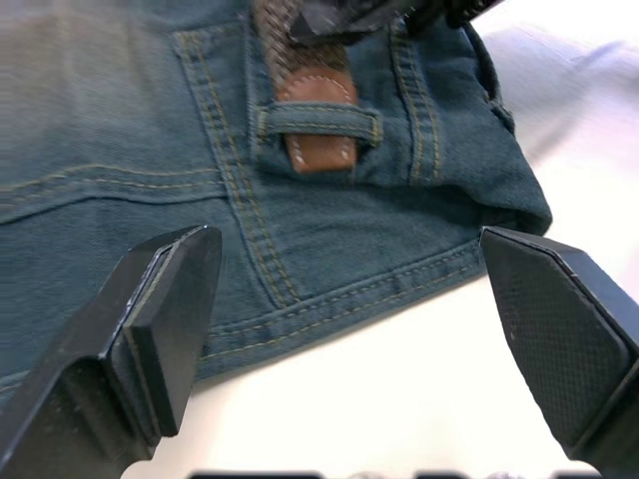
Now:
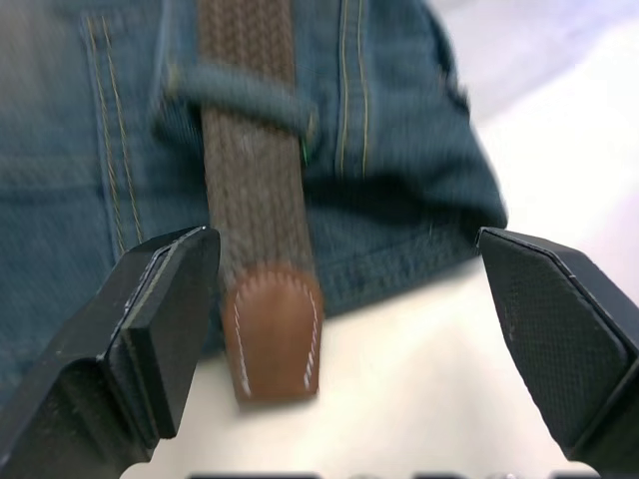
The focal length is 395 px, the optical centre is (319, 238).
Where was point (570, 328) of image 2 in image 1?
on the gripper
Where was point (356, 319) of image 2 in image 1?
[412, 309]
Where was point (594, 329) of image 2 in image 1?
on the gripper
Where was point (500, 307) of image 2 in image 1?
on the gripper
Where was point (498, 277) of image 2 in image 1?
on the gripper
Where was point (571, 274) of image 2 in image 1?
on the gripper
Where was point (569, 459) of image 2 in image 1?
on the gripper
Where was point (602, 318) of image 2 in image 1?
on the gripper
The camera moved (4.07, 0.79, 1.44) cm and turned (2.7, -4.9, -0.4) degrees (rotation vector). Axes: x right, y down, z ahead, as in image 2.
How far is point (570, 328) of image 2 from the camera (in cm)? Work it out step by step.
In image 1: it moves with the camera, so can't triangulate
Depth by eye ≈ 6.7 cm
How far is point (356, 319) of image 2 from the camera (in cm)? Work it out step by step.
In image 1: (412, 309)
Lens distortion: small
With the camera's turn undone = (412, 309) rotated by (-2.7, 4.9, 0.4) degrees = (449, 331)
Disparity in x = 449 − 356 = 93 px
Pixels from centre = 449 − 319 = 130 px
Depth = (focal length × move right − pixels from centre × move ahead) ÷ disparity = (395 × 4.07 − 130 × 1.44) ÷ 93 = (1607.65 − 187.2) ÷ 93 = 1420.45 ÷ 93 = 15.3 cm
